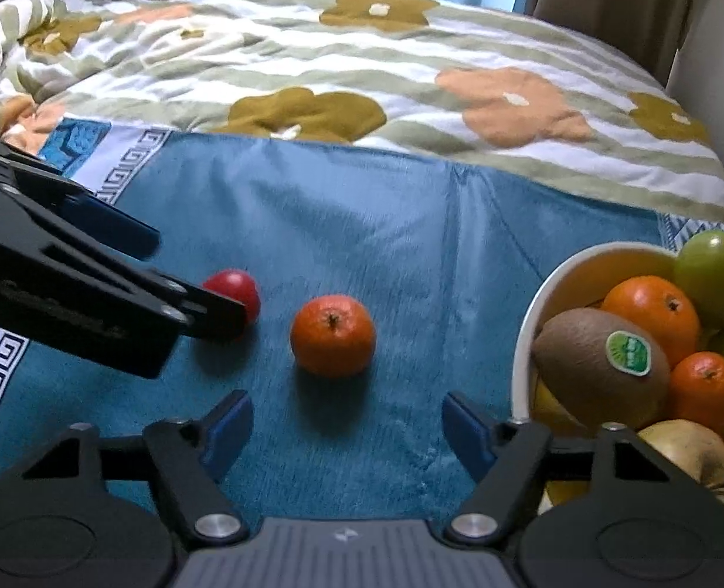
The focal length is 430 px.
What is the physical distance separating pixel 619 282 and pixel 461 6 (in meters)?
1.02

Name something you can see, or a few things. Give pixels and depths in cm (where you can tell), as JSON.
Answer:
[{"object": "red fruit", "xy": [236, 286]}, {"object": "striped flowered quilt", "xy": [339, 64], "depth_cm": 73.6}]

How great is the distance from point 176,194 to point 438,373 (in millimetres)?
201

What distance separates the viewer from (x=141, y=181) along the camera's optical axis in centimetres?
27.6

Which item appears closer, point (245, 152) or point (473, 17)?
point (245, 152)

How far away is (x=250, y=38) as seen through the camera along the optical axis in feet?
2.69

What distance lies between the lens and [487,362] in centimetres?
20.7

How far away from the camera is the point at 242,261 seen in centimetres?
23.9

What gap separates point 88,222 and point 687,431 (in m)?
0.27

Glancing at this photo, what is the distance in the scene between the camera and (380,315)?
0.22 m

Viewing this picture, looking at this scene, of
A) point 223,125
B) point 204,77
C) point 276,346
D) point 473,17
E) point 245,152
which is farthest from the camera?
point 473,17

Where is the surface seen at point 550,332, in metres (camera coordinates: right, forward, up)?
(0.079, 0.170, -0.016)

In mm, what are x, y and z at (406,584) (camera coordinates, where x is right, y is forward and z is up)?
(6, 46, -36)

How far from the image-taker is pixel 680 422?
5.17 inches

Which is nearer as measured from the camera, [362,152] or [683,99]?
[362,152]

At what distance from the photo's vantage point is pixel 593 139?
65.3cm

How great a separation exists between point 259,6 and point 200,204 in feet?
3.14

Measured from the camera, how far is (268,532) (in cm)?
5.5
